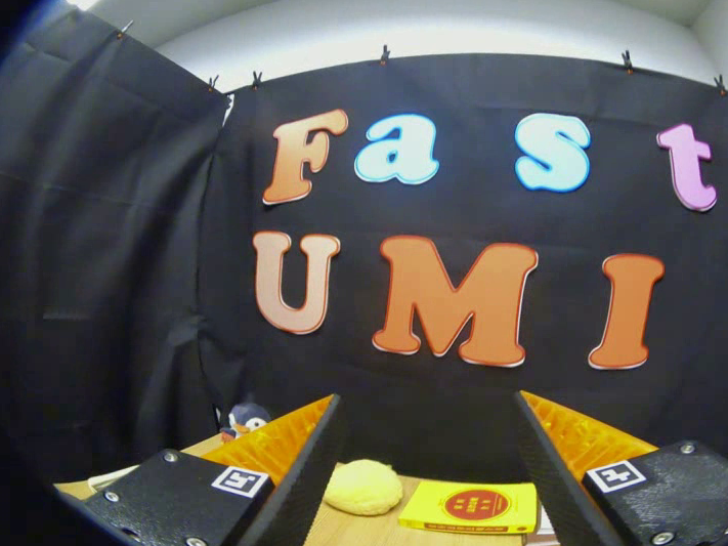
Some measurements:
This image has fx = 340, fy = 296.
Query: How far does the camera sit from the white wall near (431, 12)?
(A) 971 millimeters
(B) 1426 millimeters
Result: A
Query: Need to know if the spot at (552, 111) is further from the camera than the spot at (626, 179).
(A) Yes
(B) No
Result: A
Query: Which of the spot at (692, 316) or the spot at (519, 82) is the shorter distance from the camera?
(A) the spot at (692, 316)
(B) the spot at (519, 82)
Result: A
Query: dist the white wall near (431, 12) to the spot at (519, 82)?
(A) 190 millimeters
(B) 726 millimeters
(C) 371 millimeters
(D) 1420 millimeters
Result: B
Query: Say the depth of the spot at (255, 30).
(A) 3047 millimeters
(B) 1401 millimeters
Result: B
